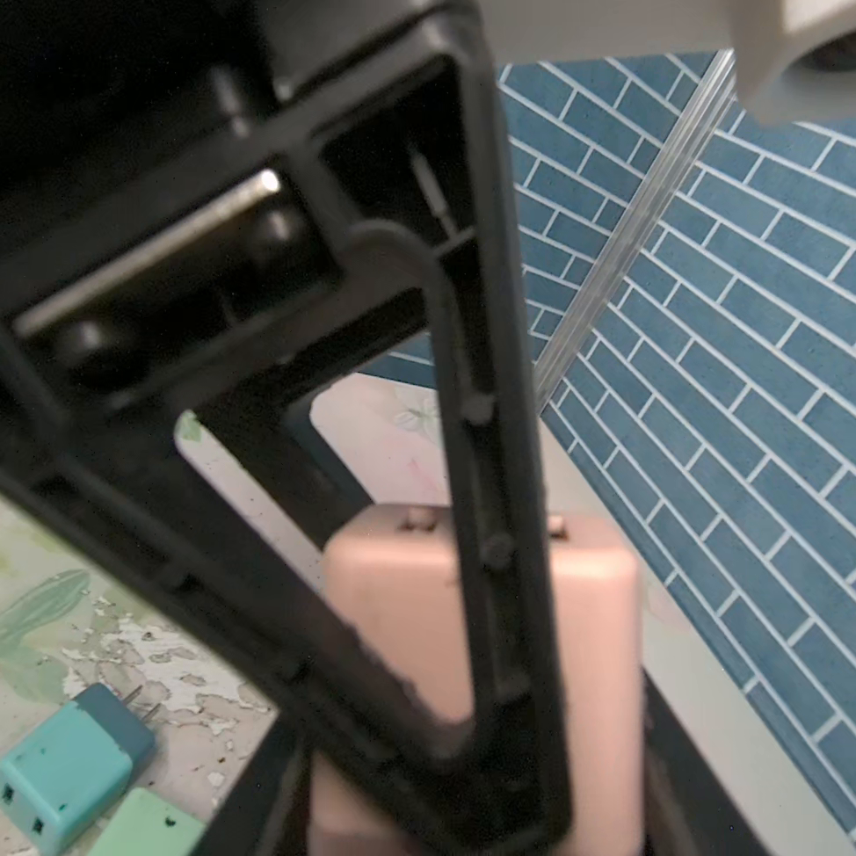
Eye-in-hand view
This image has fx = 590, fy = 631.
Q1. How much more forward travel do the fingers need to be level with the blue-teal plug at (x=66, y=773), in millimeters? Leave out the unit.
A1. 84

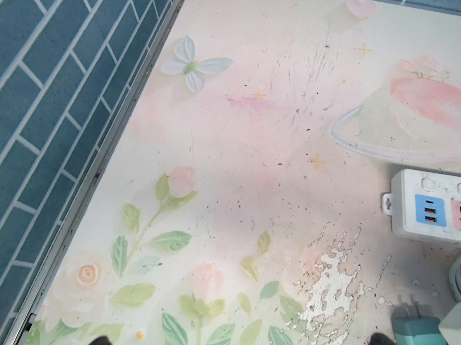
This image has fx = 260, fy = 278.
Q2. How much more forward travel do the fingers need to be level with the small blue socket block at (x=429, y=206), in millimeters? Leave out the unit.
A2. 211

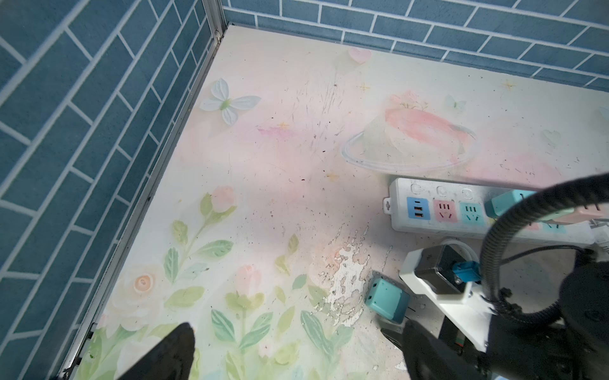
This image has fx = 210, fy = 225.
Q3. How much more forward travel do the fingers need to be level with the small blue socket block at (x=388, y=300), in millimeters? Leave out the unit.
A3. 141

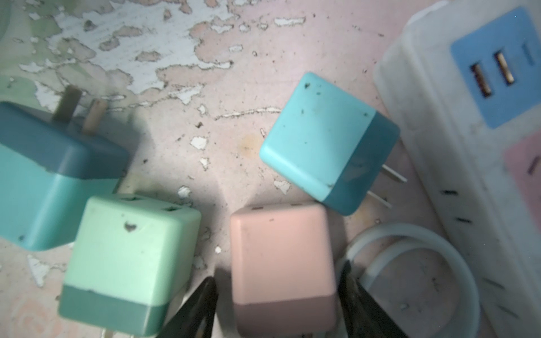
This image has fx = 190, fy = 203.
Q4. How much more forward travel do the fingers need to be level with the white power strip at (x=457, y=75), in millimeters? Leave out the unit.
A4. 17

